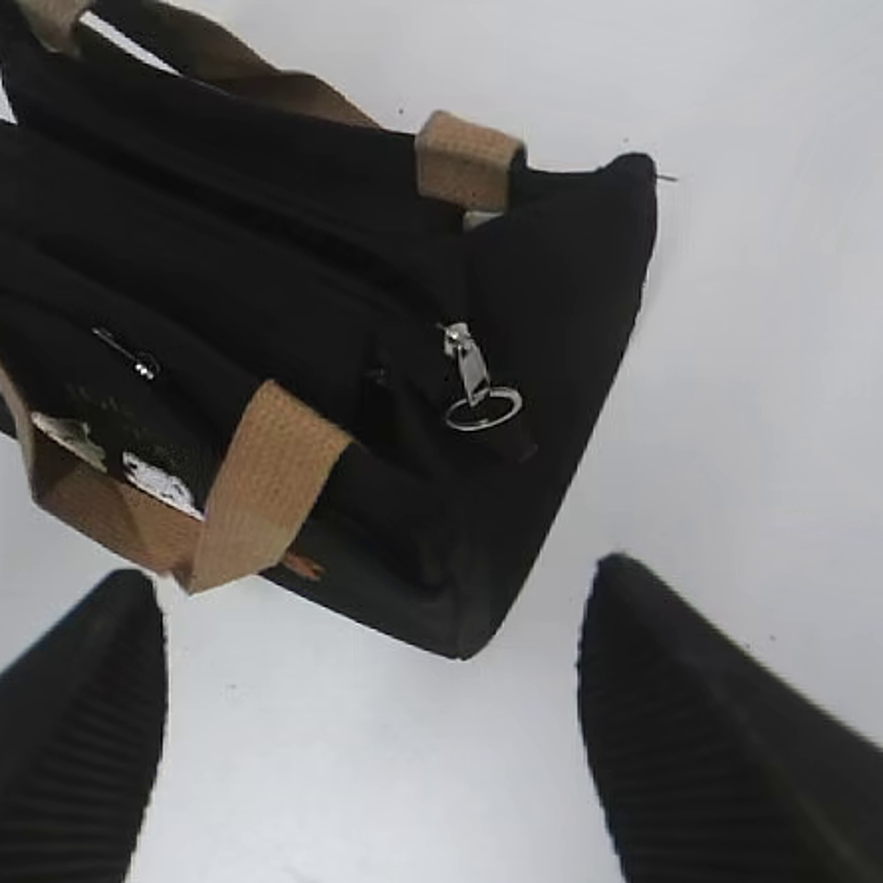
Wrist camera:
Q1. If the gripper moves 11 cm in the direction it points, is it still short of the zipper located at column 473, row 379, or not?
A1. yes

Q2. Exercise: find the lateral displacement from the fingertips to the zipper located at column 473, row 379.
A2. right: 0.029 m

